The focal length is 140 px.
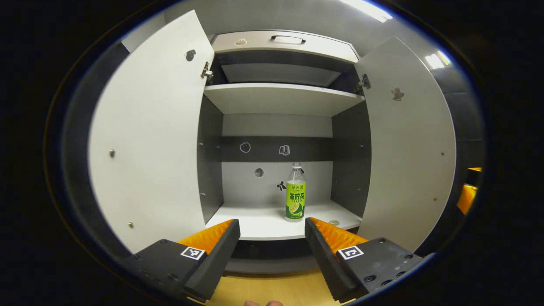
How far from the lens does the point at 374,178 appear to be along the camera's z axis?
0.304 m

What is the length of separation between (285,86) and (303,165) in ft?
1.264

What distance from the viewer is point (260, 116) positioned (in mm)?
589

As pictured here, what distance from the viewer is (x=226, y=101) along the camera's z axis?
43.2cm

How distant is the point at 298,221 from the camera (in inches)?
15.92

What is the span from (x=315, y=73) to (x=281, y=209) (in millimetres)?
657

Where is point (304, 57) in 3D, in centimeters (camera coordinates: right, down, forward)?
(11.1, -37.8, 37.1)

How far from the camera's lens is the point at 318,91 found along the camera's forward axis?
357mm

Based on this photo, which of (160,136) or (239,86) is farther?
(239,86)

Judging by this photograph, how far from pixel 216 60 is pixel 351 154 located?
2.047ft

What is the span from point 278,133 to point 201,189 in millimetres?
397

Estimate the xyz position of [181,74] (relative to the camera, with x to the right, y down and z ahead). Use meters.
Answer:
(-0.180, -0.178, 0.193)

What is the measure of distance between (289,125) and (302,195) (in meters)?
0.344

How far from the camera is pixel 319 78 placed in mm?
517

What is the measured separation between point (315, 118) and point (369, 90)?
318mm

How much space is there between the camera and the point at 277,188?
59.0 cm

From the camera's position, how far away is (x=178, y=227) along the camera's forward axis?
0.593 ft

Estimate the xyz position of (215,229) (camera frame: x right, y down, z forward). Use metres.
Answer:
(-0.059, 0.090, 0.117)

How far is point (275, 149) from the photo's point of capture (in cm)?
59.0

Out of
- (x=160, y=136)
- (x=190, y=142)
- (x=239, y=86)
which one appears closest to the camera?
(x=160, y=136)

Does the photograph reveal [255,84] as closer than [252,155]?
Yes

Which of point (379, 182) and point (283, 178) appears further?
point (283, 178)

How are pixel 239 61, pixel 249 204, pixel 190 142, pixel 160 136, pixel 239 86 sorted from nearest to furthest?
1. pixel 160 136
2. pixel 190 142
3. pixel 239 86
4. pixel 239 61
5. pixel 249 204
